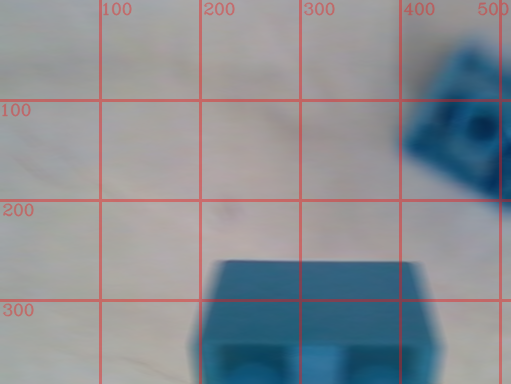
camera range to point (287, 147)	6.0 inches.
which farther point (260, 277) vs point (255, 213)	Point (255, 213).
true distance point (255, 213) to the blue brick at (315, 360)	3.9 inches.
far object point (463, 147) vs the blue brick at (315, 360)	Point (463, 147).
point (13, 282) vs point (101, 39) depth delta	1.3 inches.
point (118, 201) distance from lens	6.7 inches.
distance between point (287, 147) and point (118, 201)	2.4 inches.
